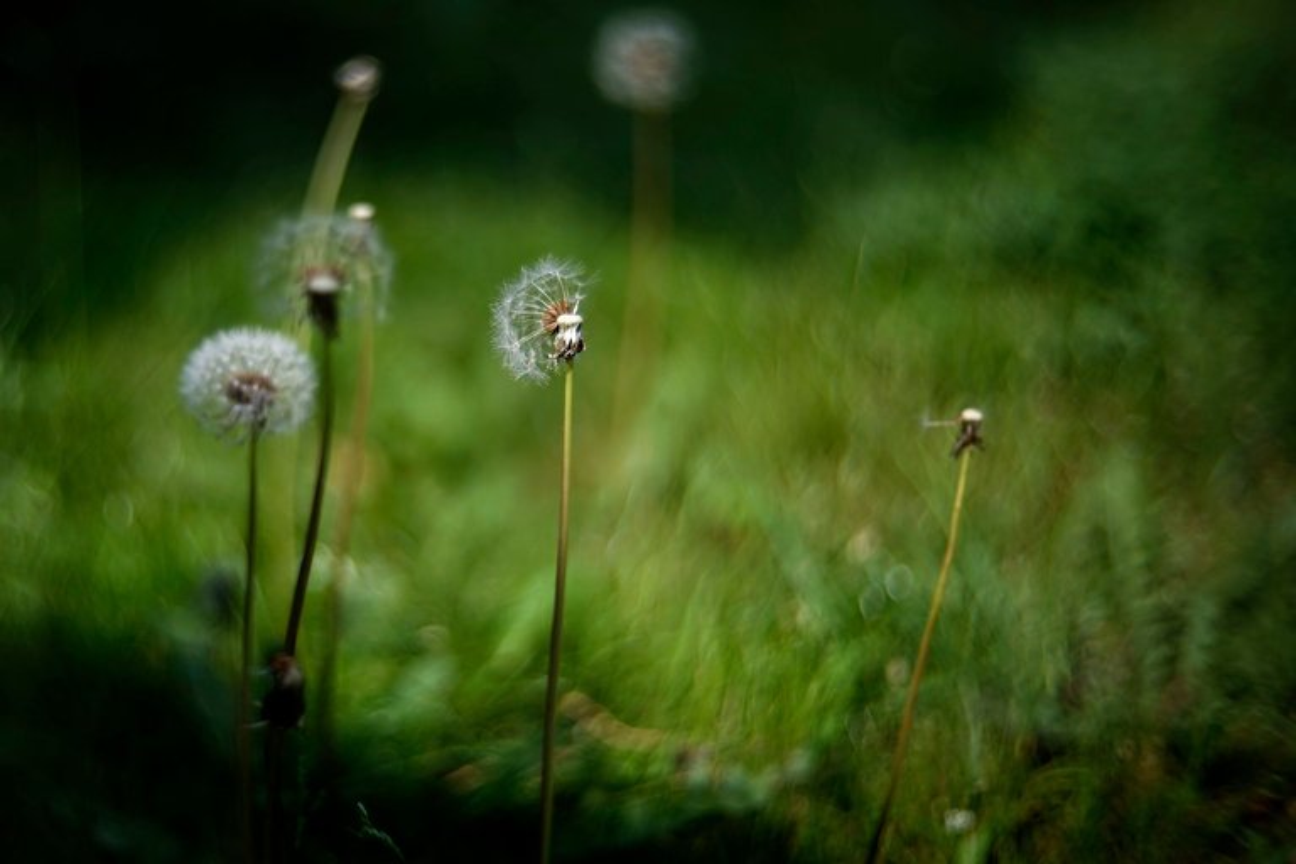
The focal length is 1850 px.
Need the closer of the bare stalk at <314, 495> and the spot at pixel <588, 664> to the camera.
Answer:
The bare stalk at <314, 495>
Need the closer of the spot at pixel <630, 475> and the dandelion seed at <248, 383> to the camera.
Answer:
The dandelion seed at <248, 383>
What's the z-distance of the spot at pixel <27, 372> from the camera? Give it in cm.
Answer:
87cm
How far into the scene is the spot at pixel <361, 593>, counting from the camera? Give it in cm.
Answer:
77cm
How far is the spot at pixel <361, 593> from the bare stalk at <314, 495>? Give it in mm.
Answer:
220mm
